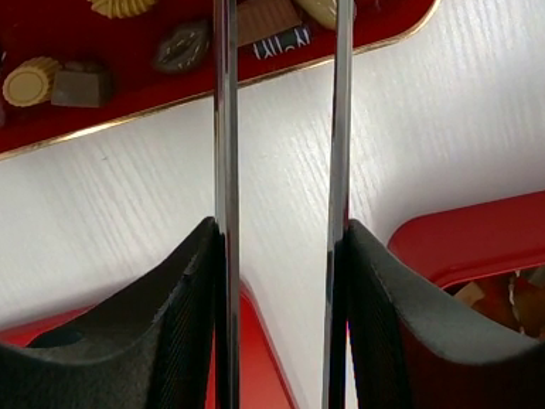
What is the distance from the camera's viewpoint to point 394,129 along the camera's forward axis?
264 millimetres

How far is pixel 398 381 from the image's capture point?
6.9 cm

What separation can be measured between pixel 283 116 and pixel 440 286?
104 millimetres

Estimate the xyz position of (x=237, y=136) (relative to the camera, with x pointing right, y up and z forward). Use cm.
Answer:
(-1.7, 3.3, 26.4)

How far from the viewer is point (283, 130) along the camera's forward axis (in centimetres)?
26.4

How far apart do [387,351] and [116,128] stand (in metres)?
0.21

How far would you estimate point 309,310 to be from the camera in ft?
1.00

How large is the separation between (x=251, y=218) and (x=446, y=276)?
0.10 m

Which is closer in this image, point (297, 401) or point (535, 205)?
point (535, 205)

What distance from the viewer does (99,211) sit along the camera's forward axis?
279mm

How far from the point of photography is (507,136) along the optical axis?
26.7cm

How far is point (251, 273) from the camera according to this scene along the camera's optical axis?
0.29 meters

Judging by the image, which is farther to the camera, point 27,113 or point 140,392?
point 27,113

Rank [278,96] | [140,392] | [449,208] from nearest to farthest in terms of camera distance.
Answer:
1. [140,392]
2. [278,96]
3. [449,208]

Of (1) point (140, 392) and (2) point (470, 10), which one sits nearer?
(1) point (140, 392)

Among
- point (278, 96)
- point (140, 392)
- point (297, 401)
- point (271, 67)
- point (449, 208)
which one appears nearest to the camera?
point (140, 392)

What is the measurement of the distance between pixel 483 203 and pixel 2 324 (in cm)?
26.1

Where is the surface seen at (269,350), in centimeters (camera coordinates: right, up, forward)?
(-0.1, -7.8, 30.5)

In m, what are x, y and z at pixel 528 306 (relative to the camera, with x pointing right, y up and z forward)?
(0.122, -0.048, 0.263)

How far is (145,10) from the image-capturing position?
0.23 metres

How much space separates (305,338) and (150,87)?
15.9cm

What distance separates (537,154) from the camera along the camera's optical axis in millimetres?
271

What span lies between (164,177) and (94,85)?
60mm
